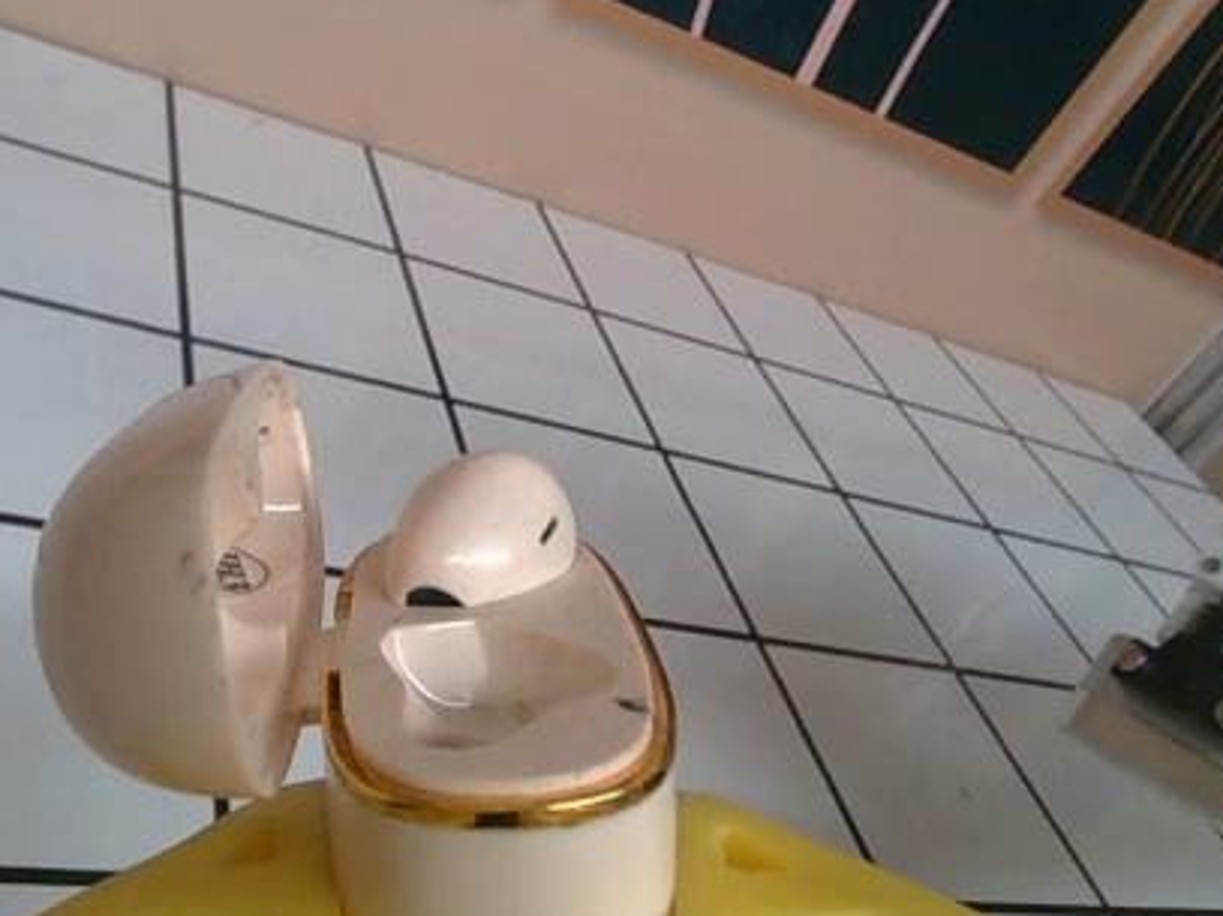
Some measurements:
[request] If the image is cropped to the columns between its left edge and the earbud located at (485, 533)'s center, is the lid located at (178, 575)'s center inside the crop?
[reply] yes
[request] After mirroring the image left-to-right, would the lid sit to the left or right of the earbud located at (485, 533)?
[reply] right
